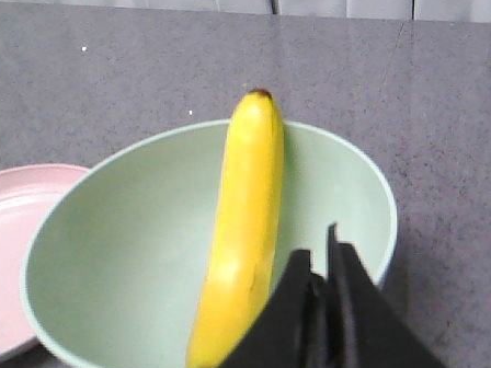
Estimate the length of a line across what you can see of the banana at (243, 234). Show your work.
Real span ~ 3.8 cm
Edge pixels: (215, 229), (275, 240)
Span in pixels = sqrt((275 - 215)**2 + (240 - 229)**2) = 61 px
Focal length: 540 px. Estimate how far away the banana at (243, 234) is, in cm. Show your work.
Depth = focal length * real span / span in pixels = 540 * 3.8 / 61 = 33.6 cm
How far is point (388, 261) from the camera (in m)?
0.262
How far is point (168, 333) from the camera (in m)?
0.337
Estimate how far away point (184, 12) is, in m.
0.809
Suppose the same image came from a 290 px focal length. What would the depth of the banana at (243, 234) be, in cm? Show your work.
Depth = focal length * real span / span in pixels = 290 * 3.8 / 61 = 18.1 cm
